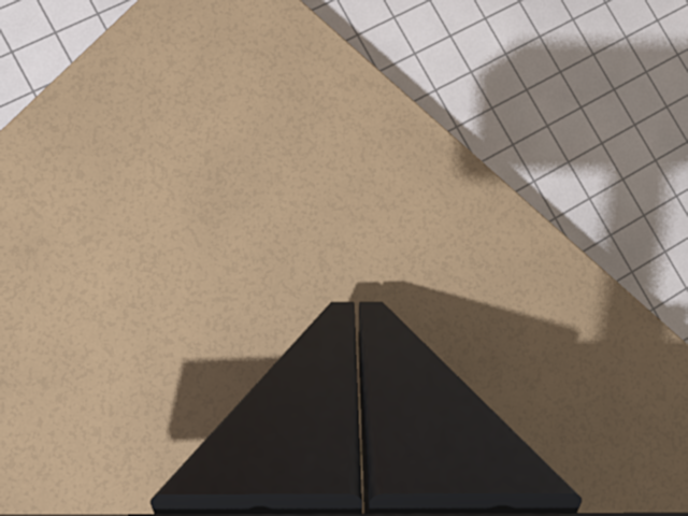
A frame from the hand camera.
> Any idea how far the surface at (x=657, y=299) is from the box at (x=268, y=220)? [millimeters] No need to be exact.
148 millimeters
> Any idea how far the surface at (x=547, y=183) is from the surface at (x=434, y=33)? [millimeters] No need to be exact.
70 millimeters
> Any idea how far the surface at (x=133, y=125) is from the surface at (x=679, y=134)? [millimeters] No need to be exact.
196 millimeters
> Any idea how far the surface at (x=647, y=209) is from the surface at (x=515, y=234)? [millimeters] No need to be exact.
80 millimeters
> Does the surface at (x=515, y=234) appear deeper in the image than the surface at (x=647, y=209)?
No
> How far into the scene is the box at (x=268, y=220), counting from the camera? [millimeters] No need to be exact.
132 millimeters
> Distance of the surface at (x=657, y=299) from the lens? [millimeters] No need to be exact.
179 millimeters
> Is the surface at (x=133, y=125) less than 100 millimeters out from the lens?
No
